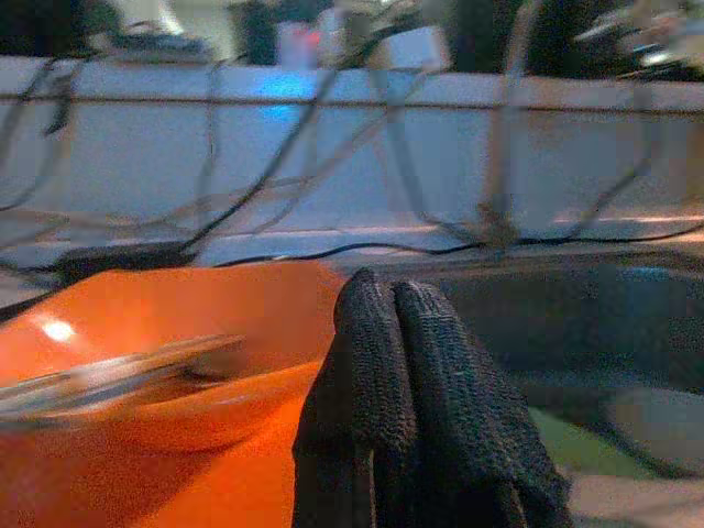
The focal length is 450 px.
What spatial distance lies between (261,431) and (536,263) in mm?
453

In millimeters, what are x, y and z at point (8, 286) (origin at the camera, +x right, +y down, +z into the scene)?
(-357, 22, 449)

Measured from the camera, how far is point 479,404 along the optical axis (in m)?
0.061

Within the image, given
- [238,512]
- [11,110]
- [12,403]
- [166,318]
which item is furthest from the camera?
[11,110]

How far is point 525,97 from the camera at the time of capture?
0.562 metres

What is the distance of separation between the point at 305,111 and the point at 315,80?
0.037 meters

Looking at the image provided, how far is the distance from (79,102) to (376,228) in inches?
14.49

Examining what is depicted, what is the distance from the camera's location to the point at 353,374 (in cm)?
6.4

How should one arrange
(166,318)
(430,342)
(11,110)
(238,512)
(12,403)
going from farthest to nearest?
(11,110), (166,318), (238,512), (12,403), (430,342)

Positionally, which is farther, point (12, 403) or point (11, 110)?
point (11, 110)

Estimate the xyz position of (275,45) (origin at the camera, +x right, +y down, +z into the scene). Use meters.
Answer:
(-0.103, -0.274, 0.552)

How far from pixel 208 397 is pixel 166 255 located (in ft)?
1.178

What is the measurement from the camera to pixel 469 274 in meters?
0.543

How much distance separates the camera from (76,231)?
0.504 meters

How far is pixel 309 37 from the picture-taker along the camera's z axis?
548 mm

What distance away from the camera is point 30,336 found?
22.3cm

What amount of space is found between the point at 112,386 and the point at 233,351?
8.9cm

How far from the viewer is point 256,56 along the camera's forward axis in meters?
0.552

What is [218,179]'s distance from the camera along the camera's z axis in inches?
20.57

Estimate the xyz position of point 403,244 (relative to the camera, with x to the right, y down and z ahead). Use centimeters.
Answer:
(6.0, -2.6, 59.3)

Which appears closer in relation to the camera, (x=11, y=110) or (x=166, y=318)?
(x=166, y=318)

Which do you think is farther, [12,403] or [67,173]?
[67,173]

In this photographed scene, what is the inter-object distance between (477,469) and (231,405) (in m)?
0.139
